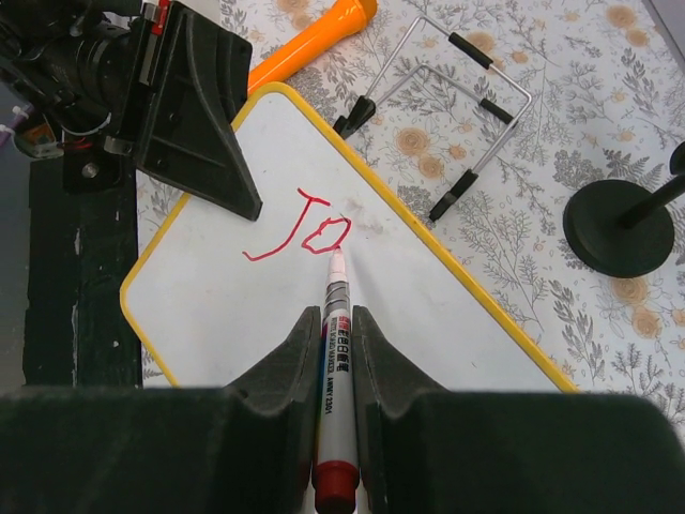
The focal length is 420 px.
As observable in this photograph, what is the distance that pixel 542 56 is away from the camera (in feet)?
1.80

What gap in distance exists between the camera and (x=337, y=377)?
0.10 metres

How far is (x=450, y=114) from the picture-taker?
521mm

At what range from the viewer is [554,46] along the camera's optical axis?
55.3 centimetres

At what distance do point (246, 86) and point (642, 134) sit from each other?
489 millimetres

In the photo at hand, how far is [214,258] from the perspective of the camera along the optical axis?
0.27 meters

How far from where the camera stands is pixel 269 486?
0.181 ft

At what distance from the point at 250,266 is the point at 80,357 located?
297 mm

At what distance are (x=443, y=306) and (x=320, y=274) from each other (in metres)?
0.07

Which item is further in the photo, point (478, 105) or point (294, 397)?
point (478, 105)

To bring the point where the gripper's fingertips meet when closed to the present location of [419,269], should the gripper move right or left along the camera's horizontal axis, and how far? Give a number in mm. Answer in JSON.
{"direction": "right", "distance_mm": 40}

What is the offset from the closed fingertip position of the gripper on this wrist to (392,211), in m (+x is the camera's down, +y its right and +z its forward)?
(-0.045, 0.027, 0.070)

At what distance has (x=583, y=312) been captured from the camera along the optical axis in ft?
1.44

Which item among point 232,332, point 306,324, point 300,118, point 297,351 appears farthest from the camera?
point 232,332

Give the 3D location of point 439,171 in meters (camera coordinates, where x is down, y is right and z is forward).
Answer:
(-0.106, 0.114, 0.495)

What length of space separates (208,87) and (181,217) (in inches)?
3.41

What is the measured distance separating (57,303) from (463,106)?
1.725 feet

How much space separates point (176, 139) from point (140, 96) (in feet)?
0.11

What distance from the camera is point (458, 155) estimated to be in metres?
0.50

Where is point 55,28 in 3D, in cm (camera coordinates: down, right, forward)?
(-14.6, -18.0, 26.1)

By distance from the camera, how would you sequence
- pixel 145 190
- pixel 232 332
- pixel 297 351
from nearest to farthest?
pixel 297 351 → pixel 232 332 → pixel 145 190

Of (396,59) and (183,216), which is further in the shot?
(396,59)

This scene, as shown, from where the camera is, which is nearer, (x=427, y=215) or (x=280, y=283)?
(x=280, y=283)

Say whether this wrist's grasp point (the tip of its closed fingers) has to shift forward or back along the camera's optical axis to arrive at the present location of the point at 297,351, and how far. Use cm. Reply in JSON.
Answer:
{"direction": "back", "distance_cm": 4.8}

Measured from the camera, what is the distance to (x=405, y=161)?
50.1 centimetres

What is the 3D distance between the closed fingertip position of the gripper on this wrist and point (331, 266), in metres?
0.04

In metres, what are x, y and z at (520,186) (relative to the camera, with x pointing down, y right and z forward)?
(-0.087, 0.207, 0.487)
